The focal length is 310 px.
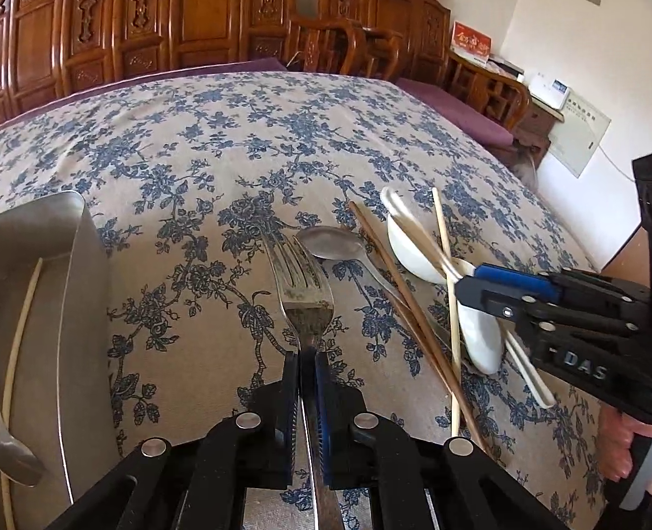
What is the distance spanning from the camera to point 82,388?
0.296 ft

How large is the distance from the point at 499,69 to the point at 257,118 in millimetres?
1661

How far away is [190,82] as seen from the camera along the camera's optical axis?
0.438 meters

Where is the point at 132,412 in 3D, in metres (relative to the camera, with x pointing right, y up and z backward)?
(-0.097, -0.074, -0.119)

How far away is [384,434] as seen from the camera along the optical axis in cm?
7.3

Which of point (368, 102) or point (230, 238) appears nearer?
point (230, 238)

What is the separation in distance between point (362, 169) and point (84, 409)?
30.3cm

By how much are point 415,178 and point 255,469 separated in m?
0.316

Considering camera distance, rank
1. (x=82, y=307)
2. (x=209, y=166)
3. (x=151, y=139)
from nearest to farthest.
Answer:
(x=82, y=307) → (x=209, y=166) → (x=151, y=139)

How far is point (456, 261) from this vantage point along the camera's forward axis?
0.197 metres

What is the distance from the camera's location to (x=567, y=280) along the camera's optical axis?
0.490 ft

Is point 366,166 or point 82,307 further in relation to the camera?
point 366,166

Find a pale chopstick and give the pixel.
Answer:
[16,344]

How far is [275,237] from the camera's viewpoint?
214 millimetres

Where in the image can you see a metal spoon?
[12, 454]

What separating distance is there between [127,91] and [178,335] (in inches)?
19.93

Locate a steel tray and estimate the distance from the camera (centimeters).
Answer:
(78, 264), 11.5 centimeters

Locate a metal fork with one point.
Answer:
(304, 290)

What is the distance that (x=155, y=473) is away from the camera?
2.00 inches

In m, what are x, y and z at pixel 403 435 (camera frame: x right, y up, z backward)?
(0.022, -0.046, -0.072)

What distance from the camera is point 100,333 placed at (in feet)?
0.427
